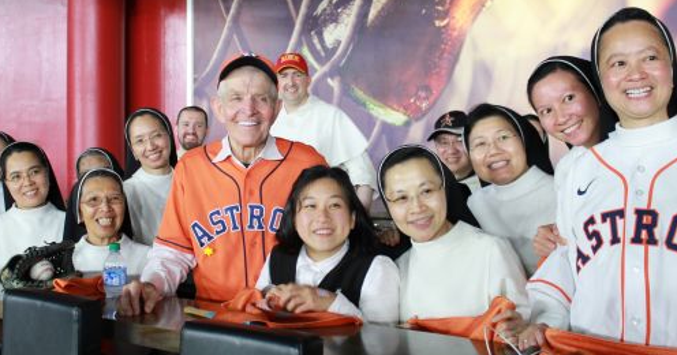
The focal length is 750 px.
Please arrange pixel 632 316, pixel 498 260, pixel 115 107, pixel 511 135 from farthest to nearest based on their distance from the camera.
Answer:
pixel 115 107 > pixel 511 135 > pixel 498 260 > pixel 632 316

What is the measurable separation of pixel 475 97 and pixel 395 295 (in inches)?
134

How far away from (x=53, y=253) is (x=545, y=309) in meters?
1.69

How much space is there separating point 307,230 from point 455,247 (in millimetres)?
461

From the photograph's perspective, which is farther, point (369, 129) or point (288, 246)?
point (369, 129)

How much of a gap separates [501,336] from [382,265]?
652 mm

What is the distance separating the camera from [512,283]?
7.32 ft

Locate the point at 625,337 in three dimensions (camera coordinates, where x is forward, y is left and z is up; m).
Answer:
(1.84, -0.69, -0.39)

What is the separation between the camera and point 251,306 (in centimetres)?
213

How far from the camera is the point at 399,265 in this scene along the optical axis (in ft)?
7.99

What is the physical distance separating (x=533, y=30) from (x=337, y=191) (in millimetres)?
3335

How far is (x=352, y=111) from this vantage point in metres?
5.95

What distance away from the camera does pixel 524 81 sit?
5282 millimetres

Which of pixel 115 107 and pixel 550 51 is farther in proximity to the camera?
pixel 115 107

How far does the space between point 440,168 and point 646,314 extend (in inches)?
29.6

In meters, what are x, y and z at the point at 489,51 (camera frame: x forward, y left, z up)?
(5.40, -1.08, 0.91)

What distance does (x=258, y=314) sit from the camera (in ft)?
6.71

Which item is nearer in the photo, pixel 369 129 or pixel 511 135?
pixel 511 135

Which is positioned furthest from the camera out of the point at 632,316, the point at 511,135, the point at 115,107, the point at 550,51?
the point at 115,107

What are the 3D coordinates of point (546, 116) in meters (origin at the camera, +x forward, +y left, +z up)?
(2.61, -0.72, 0.21)

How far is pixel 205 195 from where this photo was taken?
265 cm

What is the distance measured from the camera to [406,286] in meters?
2.35

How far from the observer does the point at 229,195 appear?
2.63 meters
